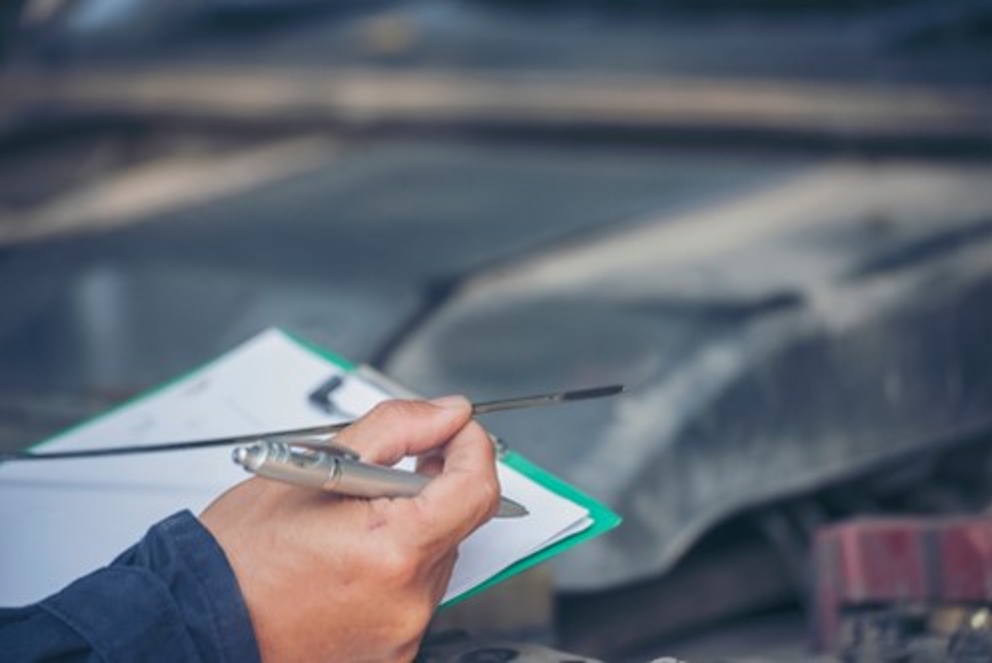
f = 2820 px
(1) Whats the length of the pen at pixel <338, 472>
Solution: Roughly 0.14 metres at its longest.
